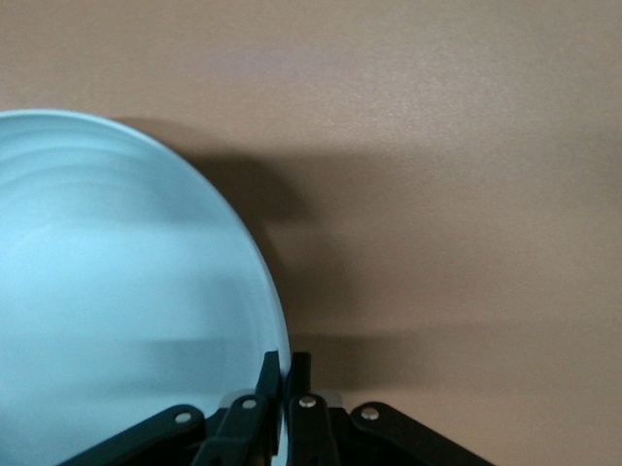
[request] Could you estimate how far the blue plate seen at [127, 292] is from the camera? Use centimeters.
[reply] I'd say 17.7cm.
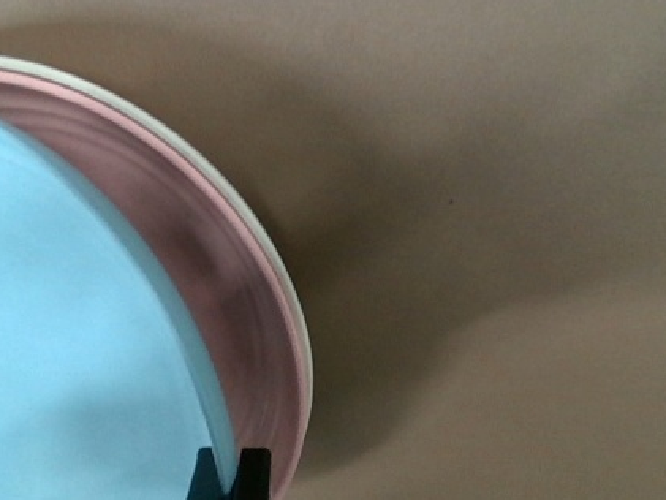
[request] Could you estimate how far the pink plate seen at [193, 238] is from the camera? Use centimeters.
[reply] I'd say 17.5cm.
